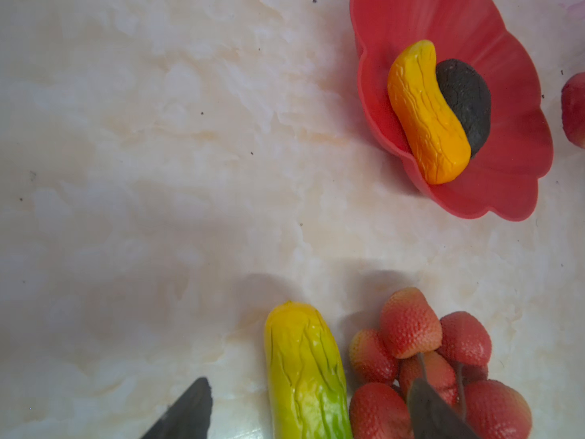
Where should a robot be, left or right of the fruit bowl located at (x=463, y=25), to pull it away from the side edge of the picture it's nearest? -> left
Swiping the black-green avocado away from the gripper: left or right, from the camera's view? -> right
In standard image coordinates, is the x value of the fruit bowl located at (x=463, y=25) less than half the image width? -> no
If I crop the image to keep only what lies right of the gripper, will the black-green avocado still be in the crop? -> yes
